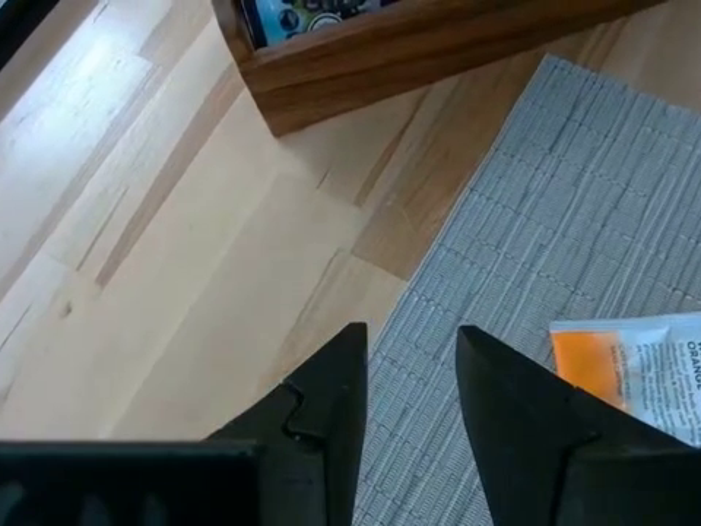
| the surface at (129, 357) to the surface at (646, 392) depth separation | 4 centimetres |
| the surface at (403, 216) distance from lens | 22 centimetres |
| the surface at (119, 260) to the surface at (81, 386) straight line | 6 centimetres |
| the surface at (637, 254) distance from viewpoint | 20 centimetres |
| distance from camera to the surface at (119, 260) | 23 centimetres |
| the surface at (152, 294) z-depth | 23 centimetres |
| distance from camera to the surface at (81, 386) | 22 centimetres |
